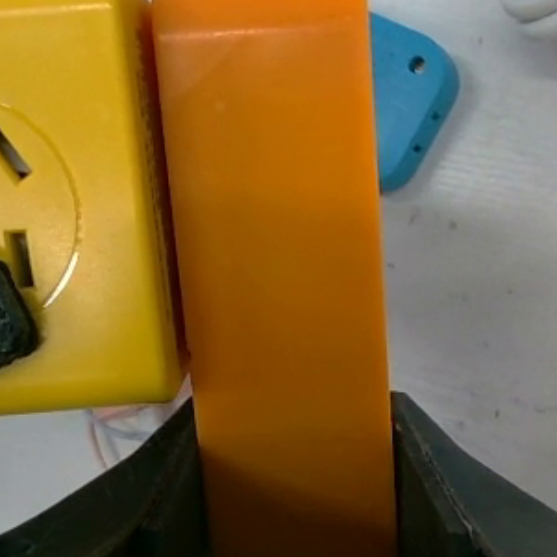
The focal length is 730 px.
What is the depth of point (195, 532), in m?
0.110
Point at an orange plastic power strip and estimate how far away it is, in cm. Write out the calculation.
Location: (263, 52)
Endpoints: (193, 378), (386, 358)
Size in the image = √((386 - 193)² + (378 - 358)²) = 194 px
Physical size ≈ 2.9 cm
Distance = focal length · physical size / size in the image = 730 · 2.9 / 194 = 10.9 cm
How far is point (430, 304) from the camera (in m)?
0.264
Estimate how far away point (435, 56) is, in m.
0.247
